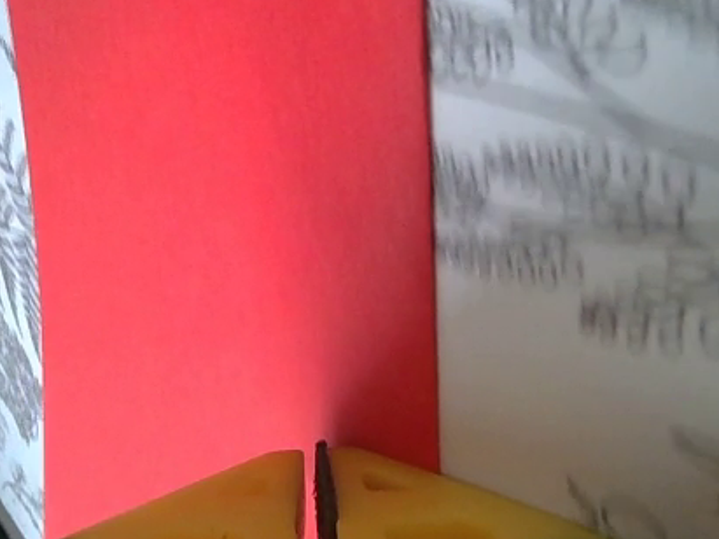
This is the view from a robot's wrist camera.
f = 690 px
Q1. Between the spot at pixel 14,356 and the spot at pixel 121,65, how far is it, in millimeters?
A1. 147 mm.

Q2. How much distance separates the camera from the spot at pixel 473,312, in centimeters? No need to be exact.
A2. 7 cm.

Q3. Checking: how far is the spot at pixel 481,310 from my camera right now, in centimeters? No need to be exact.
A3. 7 cm.

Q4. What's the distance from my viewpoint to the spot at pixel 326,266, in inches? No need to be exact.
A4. 3 in.

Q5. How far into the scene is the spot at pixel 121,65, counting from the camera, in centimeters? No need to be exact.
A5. 10 cm.

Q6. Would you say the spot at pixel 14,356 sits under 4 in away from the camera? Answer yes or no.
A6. No.

